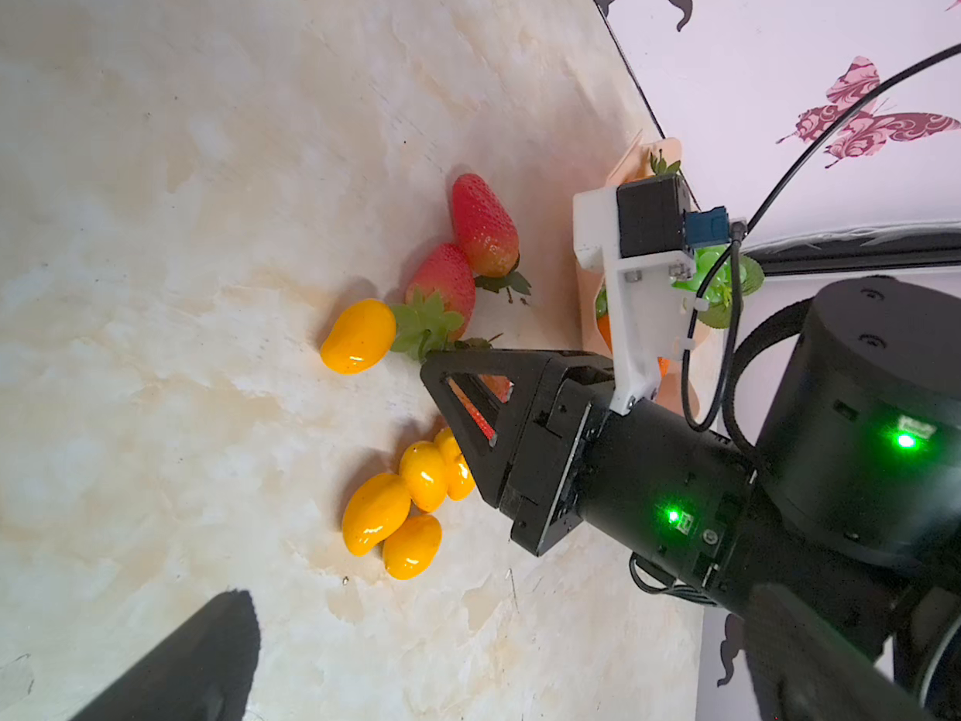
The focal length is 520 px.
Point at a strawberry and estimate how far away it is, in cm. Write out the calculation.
Position in the image: (485, 233)
Opposite edges: (460, 176), (511, 289)
Apparent size = sqrt((511 - 460)^2 + (289 - 176)^2) = 124 px
Real size ≈ 7.1 cm
Depth = focal length * real size / apparent size = 520 * 7.1 / 124 = 29.8 cm
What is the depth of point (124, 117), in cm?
17.9
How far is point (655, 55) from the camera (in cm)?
59.1
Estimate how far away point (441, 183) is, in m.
0.309
